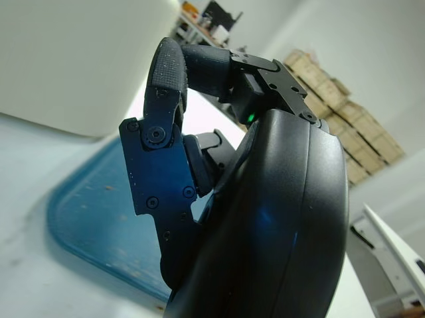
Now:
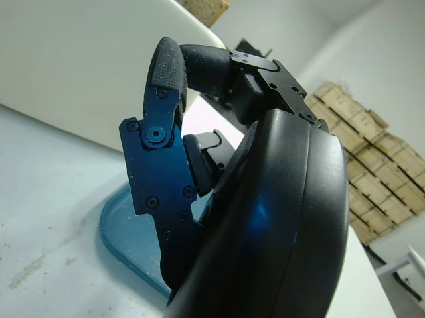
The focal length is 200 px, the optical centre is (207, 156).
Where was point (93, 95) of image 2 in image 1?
[22, 65]
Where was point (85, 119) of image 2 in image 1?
[17, 96]
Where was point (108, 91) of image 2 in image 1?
[40, 60]
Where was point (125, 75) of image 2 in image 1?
[58, 40]
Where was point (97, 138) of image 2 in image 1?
[37, 118]
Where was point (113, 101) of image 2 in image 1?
[48, 72]
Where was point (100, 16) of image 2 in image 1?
out of view
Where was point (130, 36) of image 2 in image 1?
out of view
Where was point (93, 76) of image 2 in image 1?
[18, 42]
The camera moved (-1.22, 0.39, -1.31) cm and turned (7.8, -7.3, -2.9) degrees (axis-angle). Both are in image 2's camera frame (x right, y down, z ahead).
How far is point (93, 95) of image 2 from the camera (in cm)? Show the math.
Match in image 1: (22, 65)
Lens distortion: too large to triangulate
Depth by eye: about 19.3 cm
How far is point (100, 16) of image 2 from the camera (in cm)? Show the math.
Match in image 1: out of view, so can't triangulate
Depth by eye: about 15.6 cm
